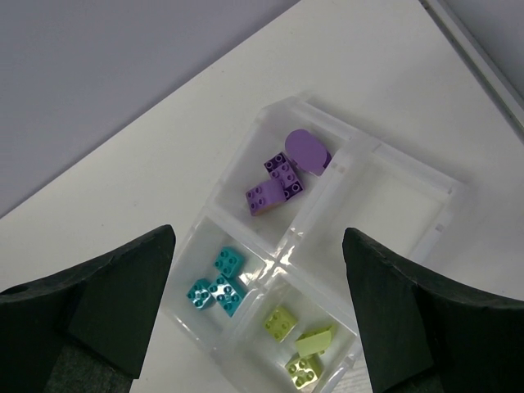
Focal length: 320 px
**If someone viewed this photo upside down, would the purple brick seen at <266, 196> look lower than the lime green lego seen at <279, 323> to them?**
Yes

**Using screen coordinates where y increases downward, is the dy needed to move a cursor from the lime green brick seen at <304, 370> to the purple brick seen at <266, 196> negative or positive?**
Negative

